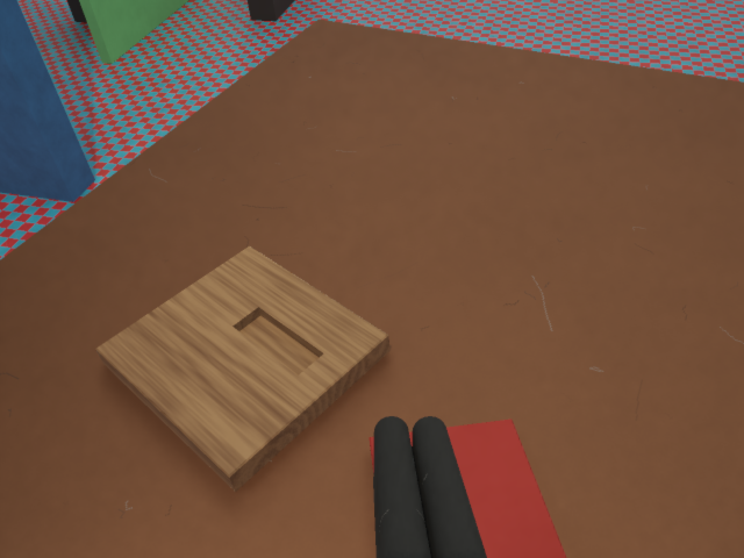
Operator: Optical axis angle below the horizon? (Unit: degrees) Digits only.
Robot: 44
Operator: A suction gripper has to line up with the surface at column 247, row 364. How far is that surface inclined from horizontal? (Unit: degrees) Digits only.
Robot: 0
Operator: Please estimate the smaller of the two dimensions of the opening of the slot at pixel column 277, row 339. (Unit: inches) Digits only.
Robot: 0.5
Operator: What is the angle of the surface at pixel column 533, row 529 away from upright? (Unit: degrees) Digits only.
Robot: 79
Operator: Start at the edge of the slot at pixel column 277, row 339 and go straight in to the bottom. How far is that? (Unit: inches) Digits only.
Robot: 0.2
